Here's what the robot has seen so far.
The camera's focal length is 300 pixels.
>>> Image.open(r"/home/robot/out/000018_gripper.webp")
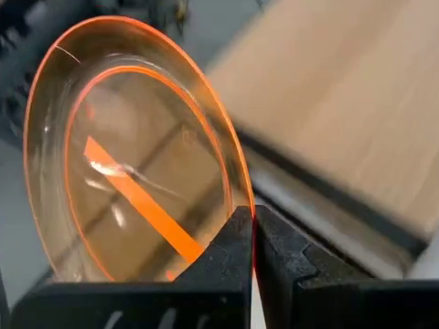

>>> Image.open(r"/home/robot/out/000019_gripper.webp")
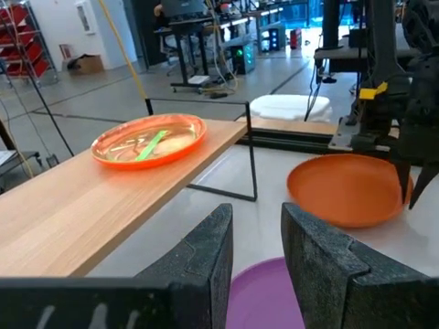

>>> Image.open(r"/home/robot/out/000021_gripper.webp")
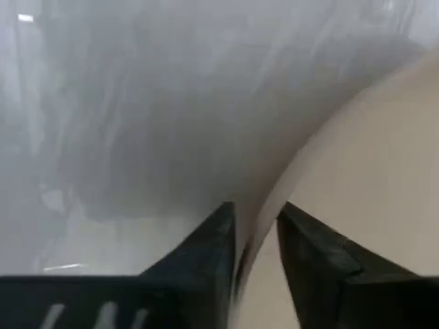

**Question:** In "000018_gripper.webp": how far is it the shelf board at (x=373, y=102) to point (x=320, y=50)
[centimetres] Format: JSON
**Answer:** {"result_cm": 6.6}

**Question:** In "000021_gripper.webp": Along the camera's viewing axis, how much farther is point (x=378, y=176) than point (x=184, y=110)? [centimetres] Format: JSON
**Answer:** {"result_cm": 3.2}

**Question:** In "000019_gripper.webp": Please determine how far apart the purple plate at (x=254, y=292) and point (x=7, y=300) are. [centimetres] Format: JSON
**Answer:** {"result_cm": 34.6}

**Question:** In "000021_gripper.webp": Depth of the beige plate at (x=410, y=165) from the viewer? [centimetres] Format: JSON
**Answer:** {"result_cm": 13.3}

